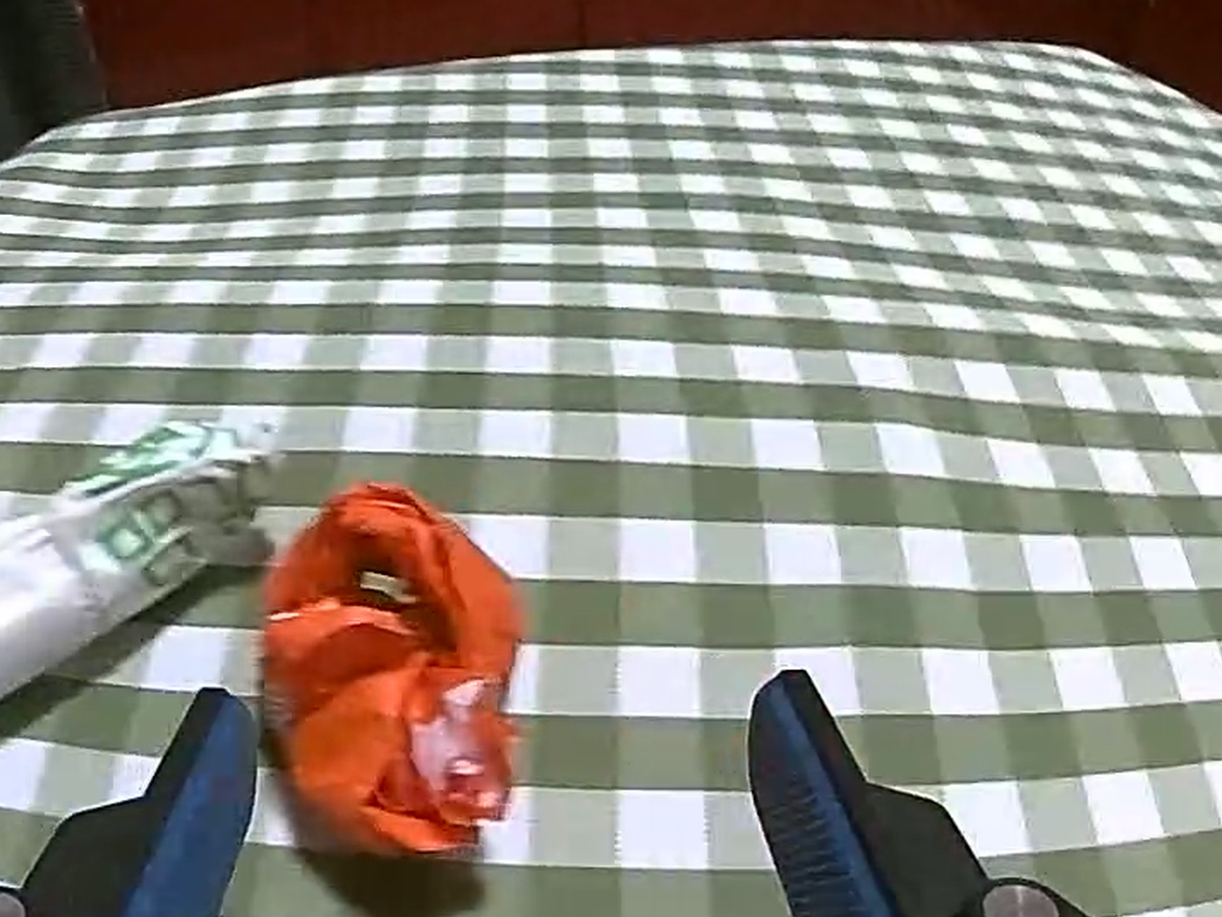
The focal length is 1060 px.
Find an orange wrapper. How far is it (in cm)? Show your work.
Pixel: (392, 668)
Endpoints: (381, 856), (398, 487)
Apparent span = √((398 - 381)² + (856 - 487)²) = 369 px
Physical span ≈ 5.5 cm
Distance from the camera = focal length · physical span / apparent span = 1060 · 5.5 / 369 = 15.8 cm
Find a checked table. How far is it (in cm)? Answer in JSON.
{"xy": [1001, 411], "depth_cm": 23.0}
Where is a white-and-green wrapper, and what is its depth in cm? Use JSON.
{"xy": [66, 582], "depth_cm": 16.8}
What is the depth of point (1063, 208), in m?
0.327
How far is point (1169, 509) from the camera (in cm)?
20.8
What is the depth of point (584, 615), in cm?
19.1
